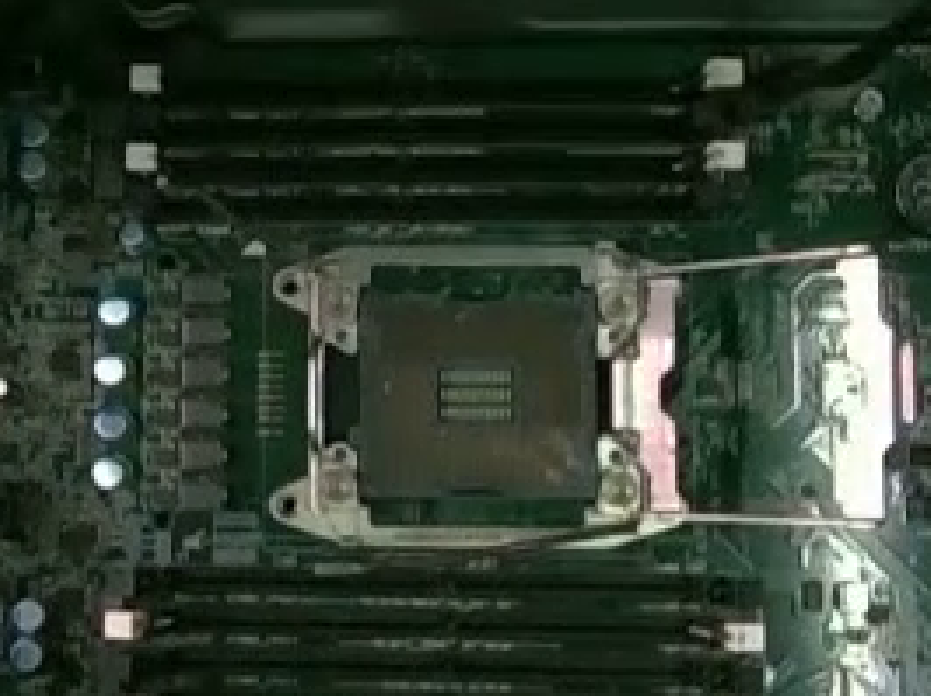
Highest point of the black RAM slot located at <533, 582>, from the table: 2.1 cm
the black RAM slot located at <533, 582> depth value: 34.1 cm
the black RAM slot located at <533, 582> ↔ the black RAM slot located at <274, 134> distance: 13.0 cm
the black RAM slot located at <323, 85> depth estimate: 35.6 cm
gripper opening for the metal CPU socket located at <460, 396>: 5.8 cm
